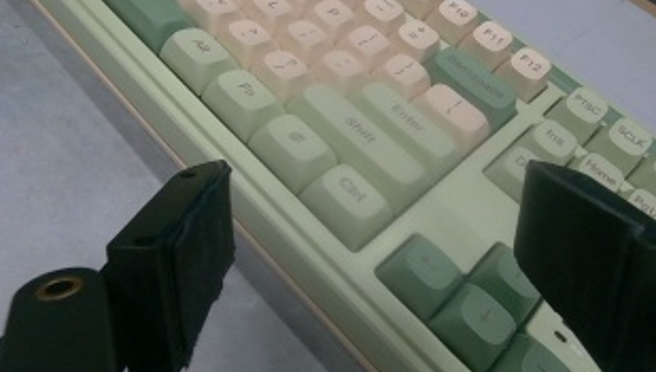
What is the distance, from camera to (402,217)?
137mm

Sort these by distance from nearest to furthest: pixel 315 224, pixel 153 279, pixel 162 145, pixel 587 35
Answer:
pixel 153 279
pixel 315 224
pixel 162 145
pixel 587 35

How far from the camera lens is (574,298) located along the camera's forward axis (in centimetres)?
8.0

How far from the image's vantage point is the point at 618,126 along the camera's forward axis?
0.17 meters

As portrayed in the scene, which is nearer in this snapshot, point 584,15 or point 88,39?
point 88,39

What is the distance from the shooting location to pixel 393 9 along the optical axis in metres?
0.18

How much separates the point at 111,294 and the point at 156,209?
1.5cm

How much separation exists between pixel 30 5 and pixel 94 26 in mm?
48

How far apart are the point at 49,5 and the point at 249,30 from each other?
7.8 cm

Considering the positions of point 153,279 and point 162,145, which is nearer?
point 153,279

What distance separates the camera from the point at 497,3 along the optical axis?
29.5cm

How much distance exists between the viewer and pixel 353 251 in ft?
0.42

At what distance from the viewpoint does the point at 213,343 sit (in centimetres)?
12.5

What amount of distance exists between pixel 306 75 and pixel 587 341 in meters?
0.11

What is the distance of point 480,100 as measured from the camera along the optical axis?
166 millimetres

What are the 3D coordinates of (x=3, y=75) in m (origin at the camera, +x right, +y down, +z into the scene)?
(-0.112, -0.038, 0.160)

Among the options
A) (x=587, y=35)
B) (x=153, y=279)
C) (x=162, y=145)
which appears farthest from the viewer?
(x=587, y=35)

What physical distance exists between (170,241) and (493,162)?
0.403 feet

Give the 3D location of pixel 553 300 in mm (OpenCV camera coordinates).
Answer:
(42, 22, 86)

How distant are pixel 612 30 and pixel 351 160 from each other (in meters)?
0.28

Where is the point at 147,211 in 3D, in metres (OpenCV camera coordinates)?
(-0.029, 0.004, 0.076)

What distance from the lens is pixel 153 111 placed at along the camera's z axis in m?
0.15

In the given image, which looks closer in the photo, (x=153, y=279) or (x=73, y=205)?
(x=153, y=279)
